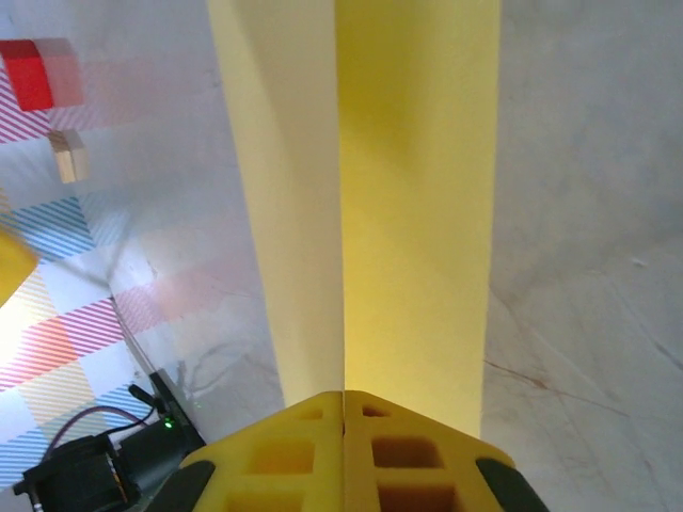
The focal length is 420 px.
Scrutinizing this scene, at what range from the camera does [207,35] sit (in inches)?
5.20

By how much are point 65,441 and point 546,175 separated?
2.856ft

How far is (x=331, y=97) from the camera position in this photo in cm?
9.7

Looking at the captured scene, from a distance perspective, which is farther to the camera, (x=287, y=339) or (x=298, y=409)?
(x=287, y=339)

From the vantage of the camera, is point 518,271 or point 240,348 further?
point 240,348

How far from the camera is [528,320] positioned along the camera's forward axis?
0.08 metres

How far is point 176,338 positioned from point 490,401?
1.003ft

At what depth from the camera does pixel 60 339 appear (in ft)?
2.17

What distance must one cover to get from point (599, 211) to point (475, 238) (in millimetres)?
22

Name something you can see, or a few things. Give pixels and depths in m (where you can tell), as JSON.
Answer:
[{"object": "paper", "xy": [416, 192], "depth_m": 0.086}, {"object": "red brick", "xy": [27, 75], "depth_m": 0.400}, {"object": "small tan block", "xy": [69, 155]}]

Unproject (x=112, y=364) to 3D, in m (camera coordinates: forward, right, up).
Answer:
(0.728, -0.392, -0.187)

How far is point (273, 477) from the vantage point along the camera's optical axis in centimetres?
6.0

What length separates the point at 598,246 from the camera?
0.204ft

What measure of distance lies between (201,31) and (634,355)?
0.473ft

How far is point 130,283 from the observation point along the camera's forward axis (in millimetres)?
438

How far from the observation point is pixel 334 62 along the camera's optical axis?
9.2 cm

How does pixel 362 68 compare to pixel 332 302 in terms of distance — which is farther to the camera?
pixel 332 302

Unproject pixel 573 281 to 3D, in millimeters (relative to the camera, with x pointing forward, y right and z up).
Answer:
(67, 38, -4)
